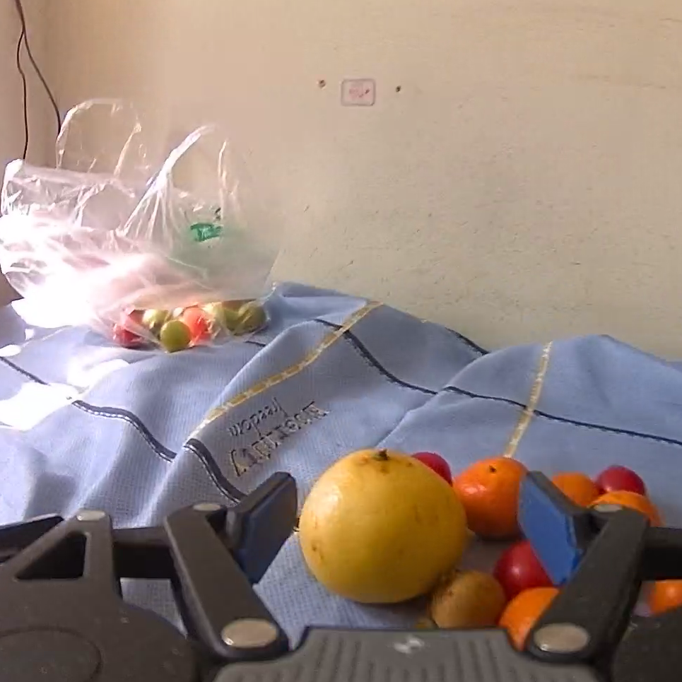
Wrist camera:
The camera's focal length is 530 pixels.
**Which direction, left or right, should a viewer glance to move from the dark red fruit seen at (611, 473) over to the yellow fruit seen at (383, 528) in this picture?**
left

**Compared with panning left, does panning the camera right carry more or less chance of the dark red fruit seen at (611, 473) blocking the middle of the view?**
more

**Sorting detections by x descending, would the plastic bag seen at (116, 247) come before or after an object sitting exactly at the image centre?**
after

**If you stood in front of the camera looking at it, would the plastic bag seen at (116, 247) be on your right?**
yes

